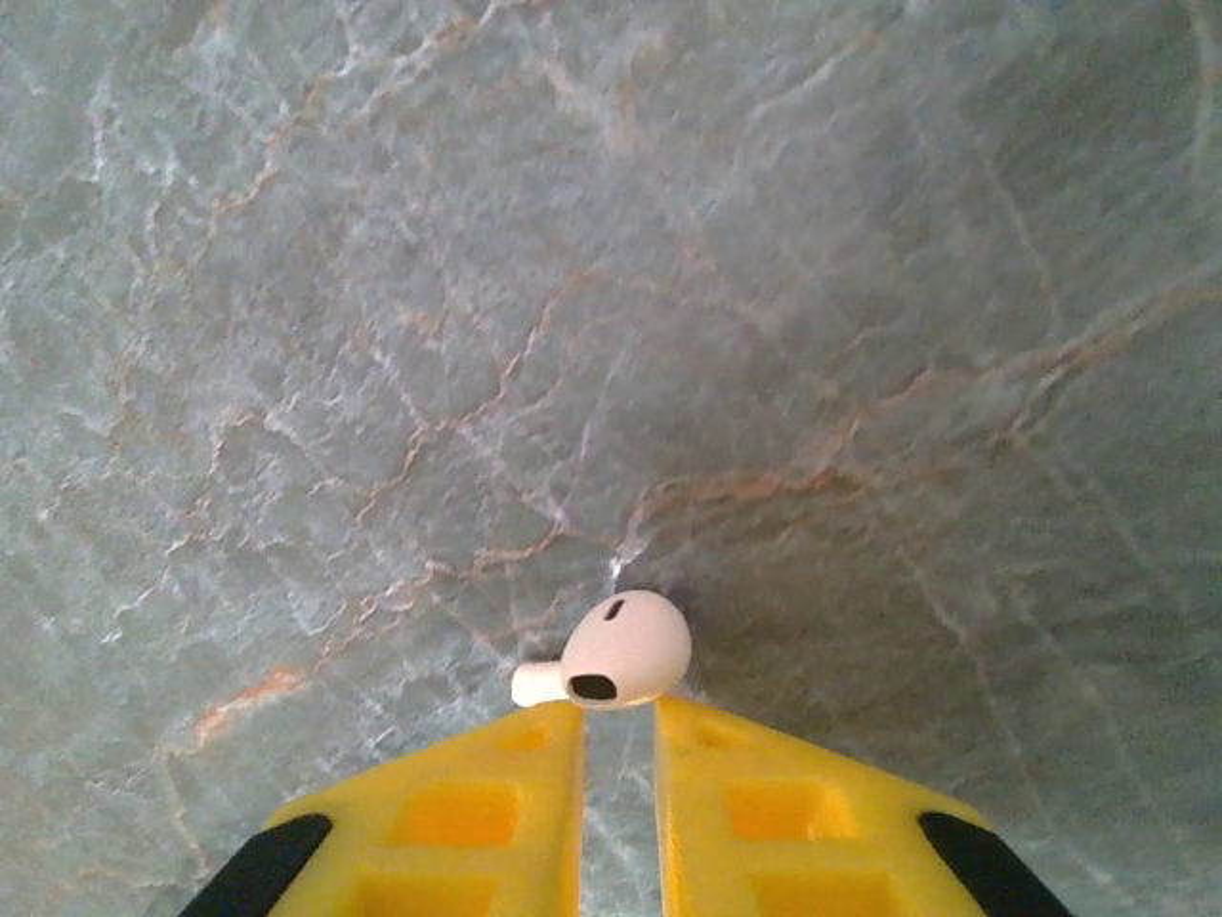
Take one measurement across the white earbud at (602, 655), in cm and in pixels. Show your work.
True size ≈ 1.3 cm
Opposite edges: (602, 600), (602, 709)
Size in the image = 709 − 600 = 109 px
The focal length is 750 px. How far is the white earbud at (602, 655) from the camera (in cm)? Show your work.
Distance from the camera = focal length × true size ÷ size in the image = 750 × 1.3 ÷ 109 = 8.9 cm
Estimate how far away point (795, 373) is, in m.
0.07
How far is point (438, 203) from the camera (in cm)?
8.6
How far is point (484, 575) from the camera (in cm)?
10.6
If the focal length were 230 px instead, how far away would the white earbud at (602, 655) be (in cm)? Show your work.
Distance from the camera = focal length × true size ÷ size in the image = 230 × 1.3 ÷ 109 = 2.7 cm
